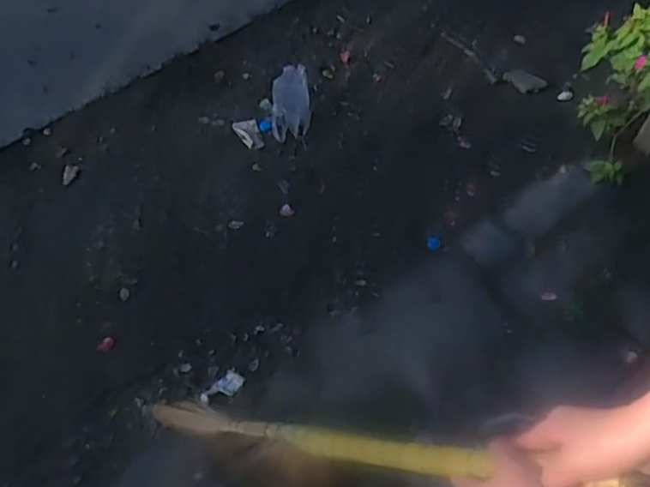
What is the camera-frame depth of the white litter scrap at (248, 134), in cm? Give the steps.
Edges: (243, 120), (255, 149)
Real size across the line of sight ≈ 8.6 cm
Apparent size = √((255 − 243)² + (149 − 120)²) = 31 px
Focal length ≈ 580 px
Depth = focal length × real size ÷ apparent size = 580 × 8.6 ÷ 31 = 160.9 cm
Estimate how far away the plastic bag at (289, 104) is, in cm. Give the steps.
Edges: (286, 65), (285, 141)
Real size across the line of sight ≈ 21.6 cm
Apparent size = √((286 − 285)² + (141 − 65)²) = 76 px
Depth = focal length × real size ÷ apparent size = 580 × 21.6 ÷ 76 = 164.8 cm
